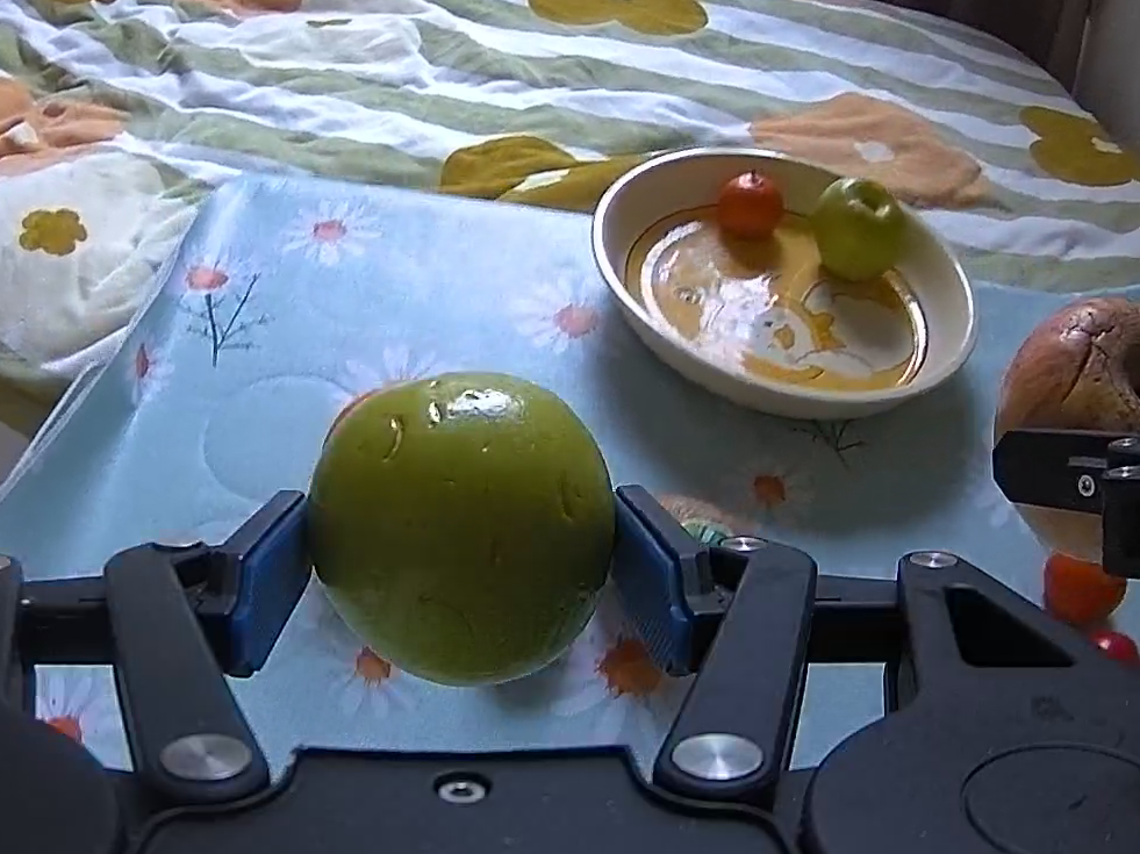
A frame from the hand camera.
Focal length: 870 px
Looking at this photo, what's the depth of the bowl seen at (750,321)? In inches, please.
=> 15.8
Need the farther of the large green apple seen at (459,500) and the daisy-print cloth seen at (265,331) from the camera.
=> daisy-print cloth
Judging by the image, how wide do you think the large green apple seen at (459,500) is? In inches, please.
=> 1.9
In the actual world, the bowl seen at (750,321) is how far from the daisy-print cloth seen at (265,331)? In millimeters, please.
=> 230
